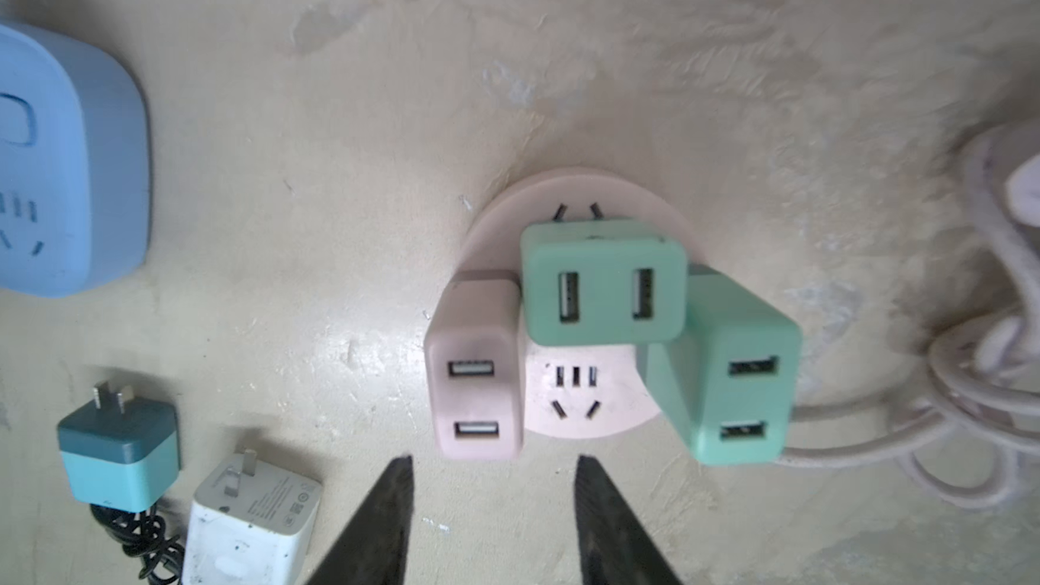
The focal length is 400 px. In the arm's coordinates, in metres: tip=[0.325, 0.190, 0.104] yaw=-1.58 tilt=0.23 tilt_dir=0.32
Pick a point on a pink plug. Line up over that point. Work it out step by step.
Pink plug: pixel (472, 367)
Where the gripper would land: (501, 437)
Gap right in the image ≈ -0.008 m
Gap up in the image ≈ 0.020 m
Image right, in the arm's axes = (cos(yaw), sin(yaw)) = (cos(-1.58), sin(-1.58)) = (-0.009, -1.000)
Image up, in the arm's axes = (-sin(yaw), cos(yaw)) = (1.000, -0.009)
Move = gap right * image right + gap up * image up = -0.008 * (-0.009, -1.000) + 0.020 * (1.000, -0.009) = (0.020, 0.008) m
New position = tip + move = (0.325, 0.190) + (0.020, 0.008) = (0.345, 0.198) m
Distance to move = sqrt(0.020^2 + 0.008^2) = 0.022 m
Lined up to begin with (within 0.02 m)? 0.022 >= 0.02, so no
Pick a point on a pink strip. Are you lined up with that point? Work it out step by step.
Pink strip: pixel (594, 401)
Where the gripper would land: (501, 437)
Gap right in the image ≈ 0.034 m
Gap up in the image ≈ -0.018 m (measured parallel to the ground, though from here the point appears above the landing spot)
Image right, in the arm's axes = (cos(yaw), sin(yaw)) = (cos(-1.58), sin(-1.58)) = (-0.009, -1.000)
Image up, in the arm's axes = (-sin(yaw), cos(yaw)) = (1.000, -0.009)
Move = gap right * image right + gap up * image up = 0.034 * (-0.009, -1.000) + (-0.018) * (1.000, -0.009) = (-0.018, -0.034) m
New position = tip + move = (0.325, 0.190) + (-0.018, -0.034) = (0.307, 0.156) m
Distance to move = sqrt((-0.018)^2 + (-0.034)^2) = 0.038 m
Lined up (within 0.02 m)? 0.038 >= 0.02, so no
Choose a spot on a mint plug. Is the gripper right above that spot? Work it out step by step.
Mint plug: pixel (603, 283)
Where the gripper would land: (501, 437)
Gap right in the image ≈ 0.025 m
Gap up in the image ≈ 0.043 m
Image right, in the arm's axes = (cos(yaw), sin(yaw)) = (cos(-1.58), sin(-1.58)) = (-0.009, -1.000)
Image up, in the arm's axes = (-sin(yaw), cos(yaw)) = (1.000, -0.009)
Move = gap right * image right + gap up * image up = 0.025 * (-0.009, -1.000) + 0.043 * (1.000, -0.009) = (0.043, -0.025) m
New position = tip + move = (0.325, 0.190) + (0.043, -0.025) = (0.368, 0.165) m
Distance to move = sqrt(0.043^2 + (-0.025)^2) = 0.050 m
Lined up (within 0.02 m)? 0.050 >= 0.02, so no
